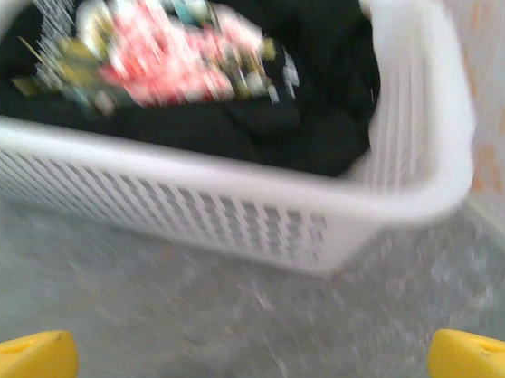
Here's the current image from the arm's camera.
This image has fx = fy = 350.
the white perforated plastic basket located at (184, 208) is the destination; in depth from the camera, the black t-shirt located at (184, 72) goes closer
Looking at the white perforated plastic basket located at (184, 208), you'd find the gripper off to the right in this shot.
To line up with the gripper, the black t-shirt located at (184, 72) should be shifted sideways, as seen in the image, to the right.
The black t-shirt located at (184, 72) is the target; the vertical direction the white perforated plastic basket located at (184, 208) needs to travel in the image is up.
